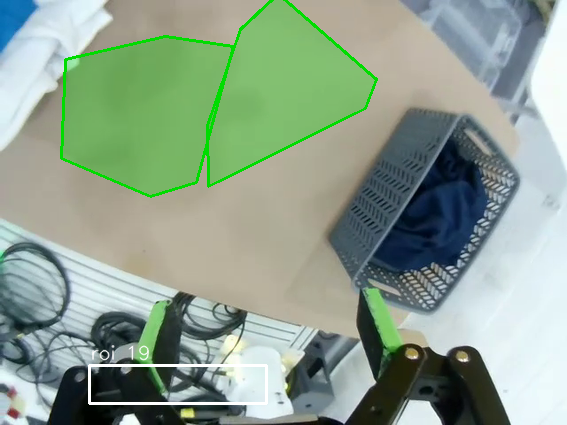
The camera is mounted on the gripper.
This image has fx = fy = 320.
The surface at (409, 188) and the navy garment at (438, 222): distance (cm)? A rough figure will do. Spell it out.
eight centimetres

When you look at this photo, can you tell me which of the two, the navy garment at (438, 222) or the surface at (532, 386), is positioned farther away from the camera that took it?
the surface at (532, 386)

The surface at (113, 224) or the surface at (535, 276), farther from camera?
the surface at (535, 276)

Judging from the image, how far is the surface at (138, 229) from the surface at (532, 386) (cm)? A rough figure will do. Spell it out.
one hundred sixty-three centimetres

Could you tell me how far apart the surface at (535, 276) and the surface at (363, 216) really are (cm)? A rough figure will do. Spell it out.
one hundred thirty-six centimetres

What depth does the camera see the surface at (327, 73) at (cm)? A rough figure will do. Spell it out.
forty-three centimetres

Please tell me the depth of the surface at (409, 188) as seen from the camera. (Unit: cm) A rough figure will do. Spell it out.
forty-one centimetres

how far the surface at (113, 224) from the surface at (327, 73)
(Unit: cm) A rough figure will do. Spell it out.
thirty-nine centimetres

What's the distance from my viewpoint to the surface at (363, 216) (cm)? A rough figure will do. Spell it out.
forty-eight centimetres

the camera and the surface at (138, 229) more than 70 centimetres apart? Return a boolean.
false

